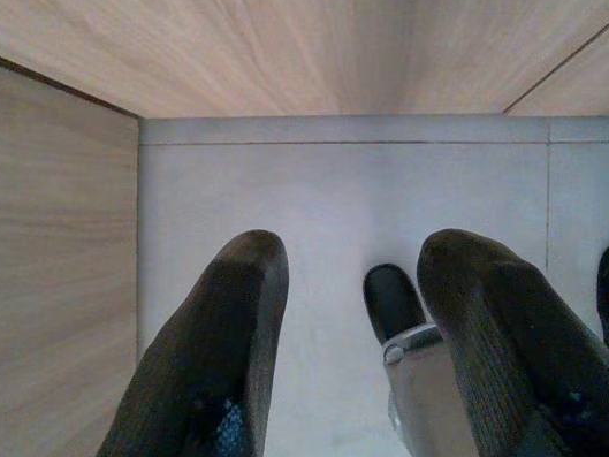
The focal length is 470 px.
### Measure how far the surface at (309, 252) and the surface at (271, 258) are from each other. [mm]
around 586 mm

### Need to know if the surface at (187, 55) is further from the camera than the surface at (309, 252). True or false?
false

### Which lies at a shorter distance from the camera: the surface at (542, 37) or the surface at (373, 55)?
the surface at (542, 37)

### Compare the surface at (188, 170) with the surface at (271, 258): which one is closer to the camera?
the surface at (271, 258)

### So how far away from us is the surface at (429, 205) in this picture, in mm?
around 644 mm

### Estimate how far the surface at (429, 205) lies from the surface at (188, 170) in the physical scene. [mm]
around 350 mm

